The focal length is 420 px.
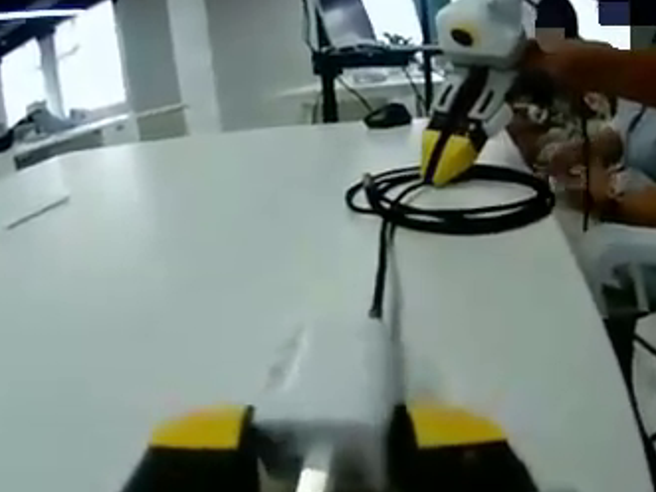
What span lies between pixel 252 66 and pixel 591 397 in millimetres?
5422

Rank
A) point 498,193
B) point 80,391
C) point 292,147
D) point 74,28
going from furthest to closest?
point 74,28
point 292,147
point 498,193
point 80,391

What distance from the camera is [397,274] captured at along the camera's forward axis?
9.14 inches

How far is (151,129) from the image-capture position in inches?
147.99

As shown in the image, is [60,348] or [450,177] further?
[450,177]

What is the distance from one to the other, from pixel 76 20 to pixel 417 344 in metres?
6.613

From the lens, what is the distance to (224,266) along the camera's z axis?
26.8cm

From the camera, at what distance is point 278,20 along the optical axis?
15.030 feet

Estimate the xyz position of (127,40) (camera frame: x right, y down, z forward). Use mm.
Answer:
(-2230, -2240, 3841)

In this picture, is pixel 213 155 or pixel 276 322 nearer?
pixel 276 322

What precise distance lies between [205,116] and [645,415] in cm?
464.5

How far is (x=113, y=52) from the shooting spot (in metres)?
4.610

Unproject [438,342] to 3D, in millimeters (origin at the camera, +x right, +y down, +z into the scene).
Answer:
(48, 42, 173)

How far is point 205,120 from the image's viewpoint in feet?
14.130

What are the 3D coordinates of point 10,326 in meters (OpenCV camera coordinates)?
(-0.205, 0.057, 0.211)

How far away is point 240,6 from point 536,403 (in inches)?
219.86

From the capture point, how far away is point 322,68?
3.220 feet

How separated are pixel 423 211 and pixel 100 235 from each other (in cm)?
29.3

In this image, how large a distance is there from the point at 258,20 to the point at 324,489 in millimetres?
5453

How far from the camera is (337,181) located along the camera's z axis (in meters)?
0.426

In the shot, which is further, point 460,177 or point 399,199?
point 460,177

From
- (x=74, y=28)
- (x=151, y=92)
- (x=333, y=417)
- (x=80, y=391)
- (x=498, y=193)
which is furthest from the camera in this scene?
(x=74, y=28)

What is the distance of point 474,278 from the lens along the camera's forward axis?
217 millimetres
